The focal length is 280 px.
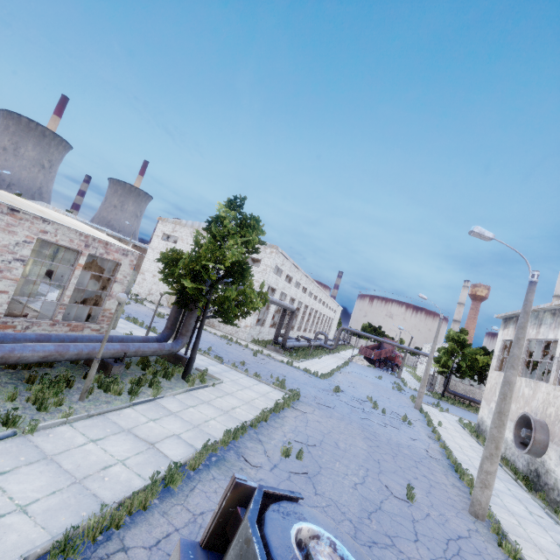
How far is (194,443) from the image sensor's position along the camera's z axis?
8391 mm

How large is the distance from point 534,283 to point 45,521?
49.4ft

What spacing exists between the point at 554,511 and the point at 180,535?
16.4m

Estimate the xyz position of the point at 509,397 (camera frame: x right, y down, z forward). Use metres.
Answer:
(8.13, 4.16, 9.91)

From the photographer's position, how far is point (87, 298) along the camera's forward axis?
47.9ft

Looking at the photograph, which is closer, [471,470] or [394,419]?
[471,470]

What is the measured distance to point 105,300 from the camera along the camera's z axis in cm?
1359

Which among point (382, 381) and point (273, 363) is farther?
point (382, 381)

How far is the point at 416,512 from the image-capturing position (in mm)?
8688

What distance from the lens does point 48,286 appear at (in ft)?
81.3

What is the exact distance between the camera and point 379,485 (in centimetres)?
957

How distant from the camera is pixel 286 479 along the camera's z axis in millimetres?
8141

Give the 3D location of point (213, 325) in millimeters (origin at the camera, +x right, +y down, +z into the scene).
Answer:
(-7949, 5351, 33250)

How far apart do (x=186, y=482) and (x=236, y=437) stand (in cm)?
281

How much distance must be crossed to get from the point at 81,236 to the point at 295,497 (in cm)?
1283

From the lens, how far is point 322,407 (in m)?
16.3

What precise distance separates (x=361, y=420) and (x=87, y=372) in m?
14.1

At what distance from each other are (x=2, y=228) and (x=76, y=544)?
9779 millimetres

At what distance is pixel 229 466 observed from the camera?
782cm

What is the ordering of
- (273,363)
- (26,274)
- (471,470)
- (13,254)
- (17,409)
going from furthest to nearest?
(273,363) > (26,274) > (471,470) > (13,254) > (17,409)

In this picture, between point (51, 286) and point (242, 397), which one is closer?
point (242, 397)

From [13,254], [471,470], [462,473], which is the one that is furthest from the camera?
[471,470]

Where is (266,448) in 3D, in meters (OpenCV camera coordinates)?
(-0.46, 5.71, 9.49)
